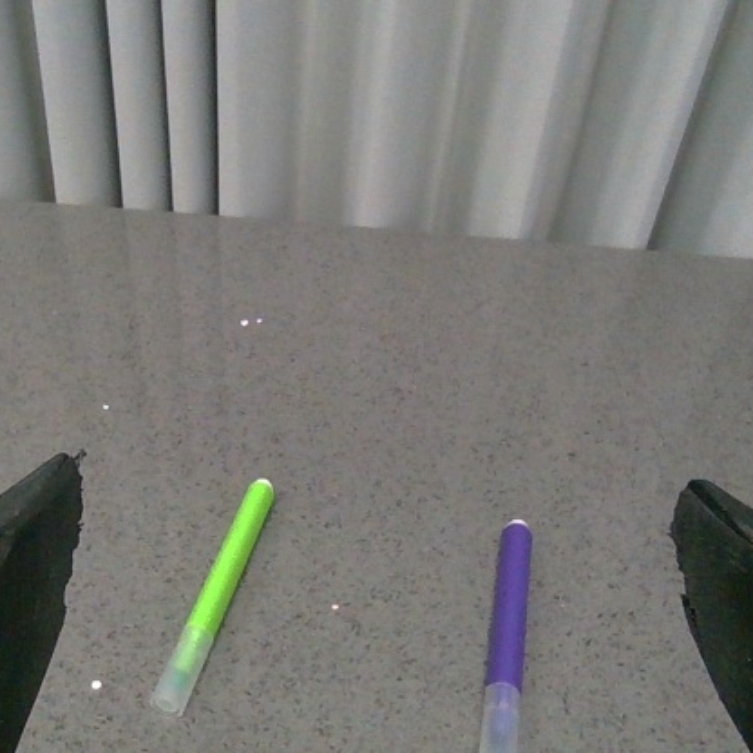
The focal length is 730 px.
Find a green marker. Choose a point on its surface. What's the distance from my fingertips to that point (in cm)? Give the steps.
Where the fingertips would meet: at (370, 481), depth ≈ 10.2 cm
Green marker: at (219, 592), depth ≈ 34.6 cm
Ahead = object depth - fingertip depth = 34.6 - 10.2 = 24.4 cm
Right of the fingertips ≈ -5.1 cm
Down from the fingertips ≈ 10.5 cm
Total distance = √(ahead² + right² + down²) = √(24.4² + (-5.1)² + 10.5²) = 27.0 cm
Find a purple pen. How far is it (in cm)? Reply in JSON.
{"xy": [507, 610], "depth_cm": 34.5}
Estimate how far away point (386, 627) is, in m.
0.344
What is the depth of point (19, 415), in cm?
46.3
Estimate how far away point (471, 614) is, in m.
0.351
